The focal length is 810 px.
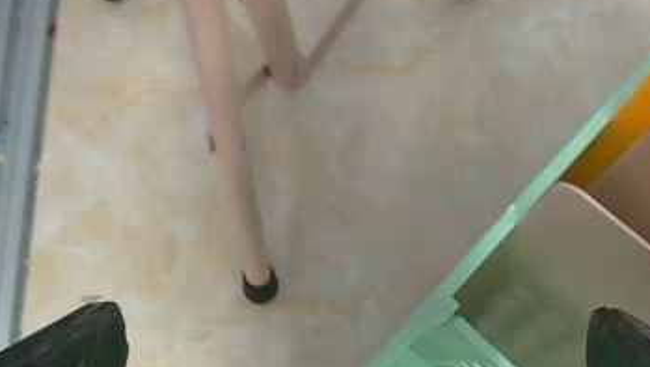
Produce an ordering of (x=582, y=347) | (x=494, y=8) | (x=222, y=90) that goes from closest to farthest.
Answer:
1. (x=582, y=347)
2. (x=222, y=90)
3. (x=494, y=8)

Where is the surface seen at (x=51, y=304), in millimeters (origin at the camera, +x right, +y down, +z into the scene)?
(-157, 70, 462)

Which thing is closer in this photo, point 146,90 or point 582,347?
point 582,347

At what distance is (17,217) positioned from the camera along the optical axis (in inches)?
19.18

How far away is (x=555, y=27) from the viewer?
0.478 meters

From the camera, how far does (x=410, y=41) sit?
1.581ft

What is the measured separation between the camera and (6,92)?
1.720 ft

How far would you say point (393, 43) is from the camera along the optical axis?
18.98 inches

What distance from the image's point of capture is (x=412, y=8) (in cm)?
48.6

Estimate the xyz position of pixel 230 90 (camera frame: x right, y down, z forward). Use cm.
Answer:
(-3.4, -3.3, 29.0)

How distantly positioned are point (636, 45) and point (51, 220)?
35.8cm

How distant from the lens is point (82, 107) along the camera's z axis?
48.7cm

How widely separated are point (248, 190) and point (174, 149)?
0.140 m

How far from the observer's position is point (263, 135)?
1.561 feet

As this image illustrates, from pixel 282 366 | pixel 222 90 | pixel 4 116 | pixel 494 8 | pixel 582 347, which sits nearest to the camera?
pixel 582 347

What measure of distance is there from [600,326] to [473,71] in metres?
0.351

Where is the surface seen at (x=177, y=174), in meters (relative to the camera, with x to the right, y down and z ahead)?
(-0.086, -0.005, 0.474)

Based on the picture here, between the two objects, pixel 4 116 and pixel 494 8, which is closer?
pixel 494 8

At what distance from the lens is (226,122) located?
0.304m

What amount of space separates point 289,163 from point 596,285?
0.312 meters

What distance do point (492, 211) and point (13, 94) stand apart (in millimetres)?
308

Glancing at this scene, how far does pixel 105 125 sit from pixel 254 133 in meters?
0.089

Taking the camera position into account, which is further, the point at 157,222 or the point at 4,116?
the point at 4,116
